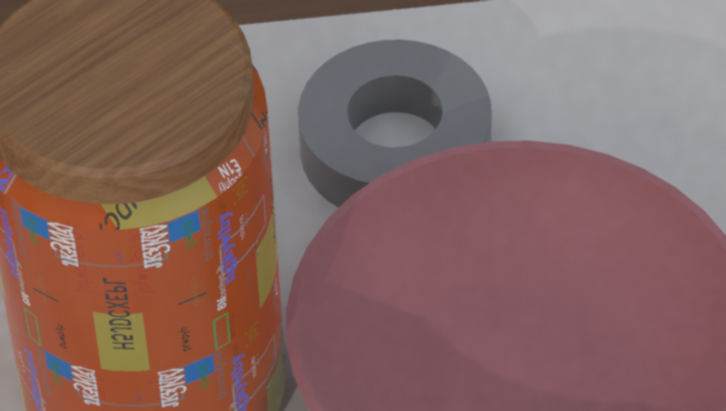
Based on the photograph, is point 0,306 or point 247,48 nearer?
point 247,48

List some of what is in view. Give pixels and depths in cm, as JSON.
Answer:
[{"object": "jar", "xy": [137, 209], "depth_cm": 82.5}]

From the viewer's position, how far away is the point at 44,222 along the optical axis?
0.830 m

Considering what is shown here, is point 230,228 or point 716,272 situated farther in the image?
point 716,272

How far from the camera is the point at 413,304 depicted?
96.5 cm

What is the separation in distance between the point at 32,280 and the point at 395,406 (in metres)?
0.141

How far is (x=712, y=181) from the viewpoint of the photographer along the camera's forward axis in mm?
1004

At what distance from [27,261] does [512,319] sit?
0.183m

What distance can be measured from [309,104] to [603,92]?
0.342 feet

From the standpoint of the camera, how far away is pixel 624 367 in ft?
3.117

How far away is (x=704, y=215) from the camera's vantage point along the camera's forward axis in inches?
37.34

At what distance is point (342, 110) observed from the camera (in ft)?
3.286

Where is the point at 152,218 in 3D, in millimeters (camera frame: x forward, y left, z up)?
(825, 58, -4)

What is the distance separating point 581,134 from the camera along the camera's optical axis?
1.018 meters

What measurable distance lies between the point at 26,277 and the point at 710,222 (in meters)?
0.225

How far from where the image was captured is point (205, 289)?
2.812ft

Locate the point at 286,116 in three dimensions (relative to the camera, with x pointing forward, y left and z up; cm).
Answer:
(102.6, 2.6, 3.0)
